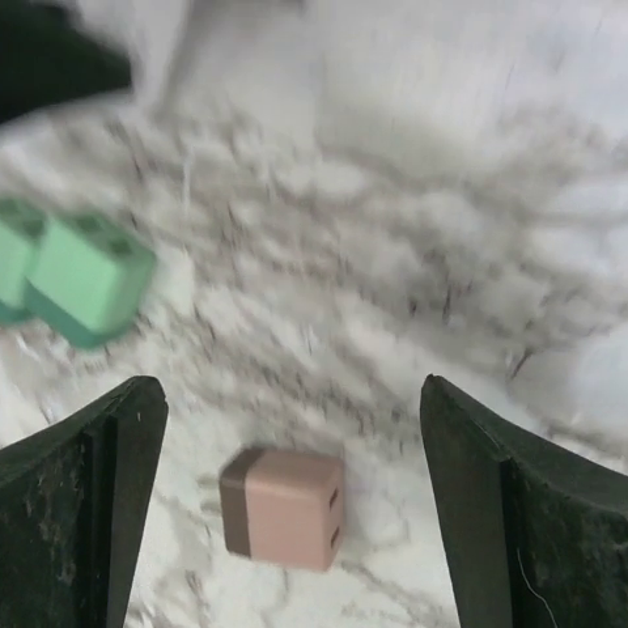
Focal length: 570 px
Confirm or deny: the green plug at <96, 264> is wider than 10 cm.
No.
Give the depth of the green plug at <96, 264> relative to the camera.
8.7 in.
